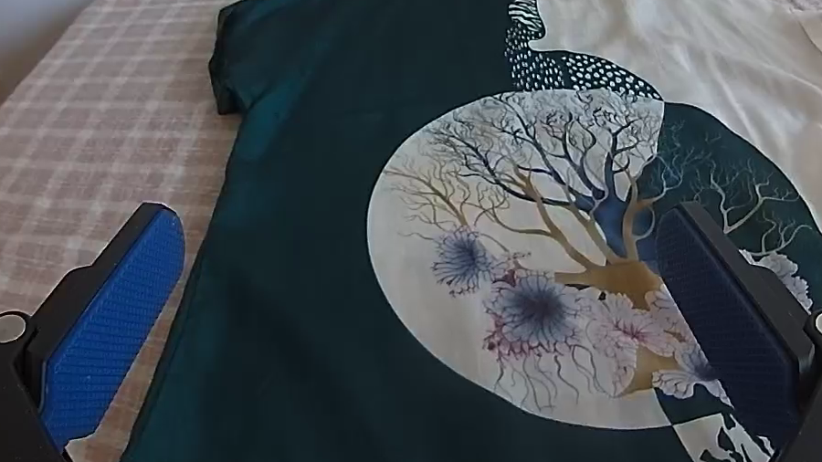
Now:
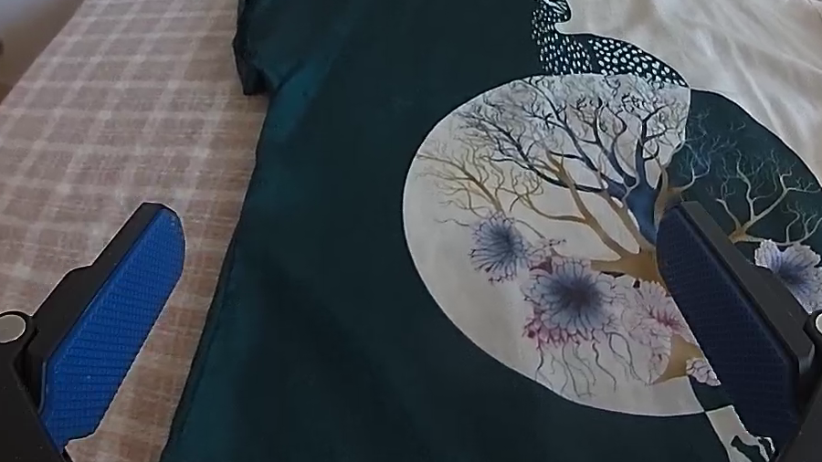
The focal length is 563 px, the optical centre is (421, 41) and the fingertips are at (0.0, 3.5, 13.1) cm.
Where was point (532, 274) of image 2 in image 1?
[495, 287]
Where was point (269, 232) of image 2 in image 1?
[236, 246]
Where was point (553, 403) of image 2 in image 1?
[513, 415]
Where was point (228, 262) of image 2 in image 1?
[195, 274]
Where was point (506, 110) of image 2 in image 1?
[476, 126]
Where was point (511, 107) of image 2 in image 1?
[480, 123]
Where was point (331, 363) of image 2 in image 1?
[290, 373]
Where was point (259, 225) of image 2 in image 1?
[226, 240]
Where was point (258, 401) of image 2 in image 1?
[217, 408]
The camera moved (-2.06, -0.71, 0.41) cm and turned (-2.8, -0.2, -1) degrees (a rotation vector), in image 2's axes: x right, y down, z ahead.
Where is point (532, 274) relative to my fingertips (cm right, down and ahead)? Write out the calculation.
In image 1: (495, 287)
Lens distortion: too large to triangulate
Depth by eye ≈ 26.9 cm
Right of the camera ≈ 5.7 cm
Down from the camera ≈ 12.0 cm
From the fingertips = (right, down, depth) − fingertips = (5.7, 12.0, 26.9) − (0.0, 3.5, 13.1) = (5.7, 8.5, 13.8) cm
Would closing now pinch that exact spot? no
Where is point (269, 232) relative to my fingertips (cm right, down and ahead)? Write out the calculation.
In image 1: (236, 246)
Lens distortion: too large to triangulate
Depth by eye ≈ 28.5 cm
Right of the camera ≈ -8.2 cm
Down from the camera ≈ 10.3 cm
From the fingertips = (right, down, depth) − fingertips = (-8.2, 10.3, 28.5) − (0.0, 3.5, 13.1) = (-8.2, 6.8, 15.4) cm
Would closing now pinch that exact spot? no
